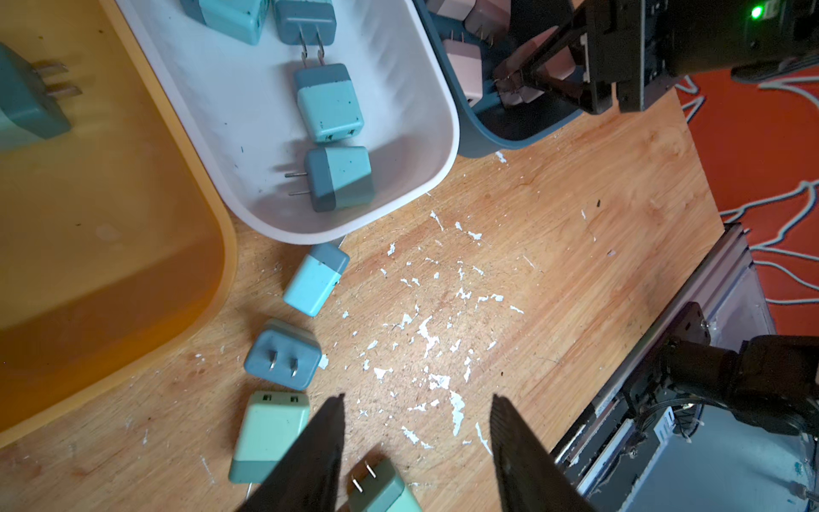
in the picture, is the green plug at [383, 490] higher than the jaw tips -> No.
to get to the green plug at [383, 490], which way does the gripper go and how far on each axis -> From the current fingertip position, the green plug at [383, 490] is reached by moving 0.9 inches left, 6.3 inches down and 2.0 inches forward.
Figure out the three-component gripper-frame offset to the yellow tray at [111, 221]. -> The fingertips will meet the yellow tray at [111, 221] after a gripper-frame move of 7.5 inches left, 0.8 inches up and 4.2 inches forward.
